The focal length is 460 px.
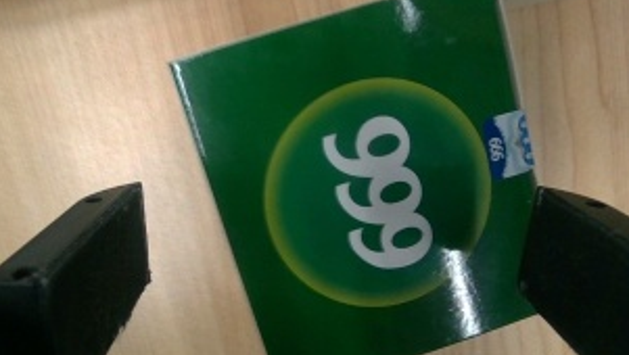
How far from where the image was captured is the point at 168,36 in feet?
0.549

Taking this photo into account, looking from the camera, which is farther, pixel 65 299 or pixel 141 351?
pixel 141 351

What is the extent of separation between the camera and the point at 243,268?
4.14 inches

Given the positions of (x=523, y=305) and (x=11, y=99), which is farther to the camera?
(x=11, y=99)

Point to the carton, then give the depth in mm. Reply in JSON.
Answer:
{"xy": [337, 272], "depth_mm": 109}

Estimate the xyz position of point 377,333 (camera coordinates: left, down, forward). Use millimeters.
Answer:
(-15, 39, 113)

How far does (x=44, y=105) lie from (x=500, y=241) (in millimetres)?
160

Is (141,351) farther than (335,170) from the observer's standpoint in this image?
Yes

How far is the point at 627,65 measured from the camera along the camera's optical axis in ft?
0.648

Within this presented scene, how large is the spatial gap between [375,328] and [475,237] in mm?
33

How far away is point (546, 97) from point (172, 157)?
0.508 ft

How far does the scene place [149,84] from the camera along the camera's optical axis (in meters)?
0.169

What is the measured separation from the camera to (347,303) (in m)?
0.110

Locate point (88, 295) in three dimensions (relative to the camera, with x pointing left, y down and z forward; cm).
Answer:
(3.7, 1.9, 7.1)

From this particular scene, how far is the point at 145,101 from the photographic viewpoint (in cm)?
17.0

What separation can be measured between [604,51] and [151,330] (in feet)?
0.725

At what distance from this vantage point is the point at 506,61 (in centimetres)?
10.7

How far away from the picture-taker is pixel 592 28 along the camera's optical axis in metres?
0.192

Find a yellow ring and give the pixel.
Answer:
(368,197)
